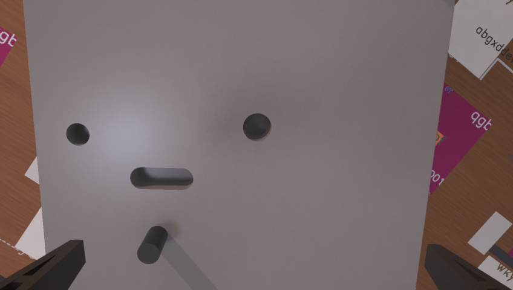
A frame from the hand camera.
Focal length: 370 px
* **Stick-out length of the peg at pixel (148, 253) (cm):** 2
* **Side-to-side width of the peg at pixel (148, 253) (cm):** 1
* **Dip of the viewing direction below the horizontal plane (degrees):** 78
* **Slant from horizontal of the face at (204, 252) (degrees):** 0
